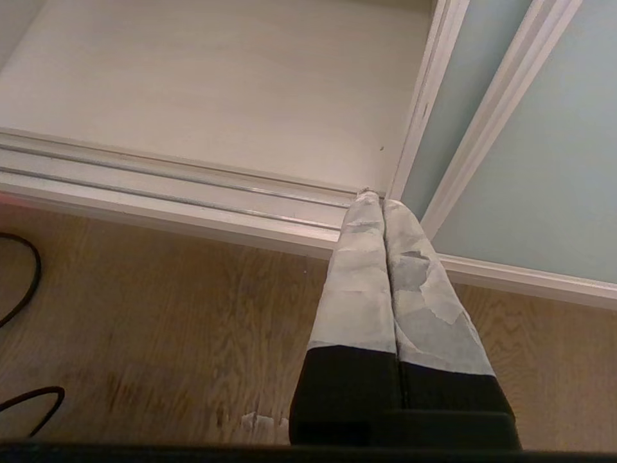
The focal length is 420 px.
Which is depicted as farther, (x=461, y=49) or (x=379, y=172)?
(x=379, y=172)

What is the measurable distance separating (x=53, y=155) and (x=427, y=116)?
66.2cm

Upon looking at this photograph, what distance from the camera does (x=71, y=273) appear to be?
0.75m

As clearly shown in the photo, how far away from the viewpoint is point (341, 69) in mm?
792

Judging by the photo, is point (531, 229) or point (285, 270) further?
point (285, 270)

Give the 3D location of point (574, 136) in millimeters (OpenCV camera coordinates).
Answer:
(233, -84, 342)

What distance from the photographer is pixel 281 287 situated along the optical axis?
72.4 centimetres

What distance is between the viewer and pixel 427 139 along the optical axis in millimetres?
442

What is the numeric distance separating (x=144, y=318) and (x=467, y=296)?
1.821 ft

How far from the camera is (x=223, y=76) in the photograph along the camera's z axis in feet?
2.60

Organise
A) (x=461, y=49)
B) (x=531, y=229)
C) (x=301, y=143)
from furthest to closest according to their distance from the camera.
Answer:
(x=301, y=143), (x=531, y=229), (x=461, y=49)

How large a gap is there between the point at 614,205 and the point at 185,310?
639 millimetres

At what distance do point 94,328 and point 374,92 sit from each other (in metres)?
0.64

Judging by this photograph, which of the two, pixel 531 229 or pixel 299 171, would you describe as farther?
pixel 299 171

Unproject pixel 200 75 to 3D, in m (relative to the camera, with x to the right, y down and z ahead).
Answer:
(-0.202, -0.295, 0.796)

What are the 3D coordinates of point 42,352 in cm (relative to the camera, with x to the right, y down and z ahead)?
(-43.0, 19.6, 69.7)

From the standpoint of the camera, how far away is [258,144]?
73.7 centimetres

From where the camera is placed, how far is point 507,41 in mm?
303

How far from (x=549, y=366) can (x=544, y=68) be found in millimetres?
565

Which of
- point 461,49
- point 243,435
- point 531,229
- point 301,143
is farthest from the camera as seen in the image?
point 301,143

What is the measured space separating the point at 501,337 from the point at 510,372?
56 millimetres

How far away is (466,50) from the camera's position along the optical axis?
0.32 metres

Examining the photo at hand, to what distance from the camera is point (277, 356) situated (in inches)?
26.84
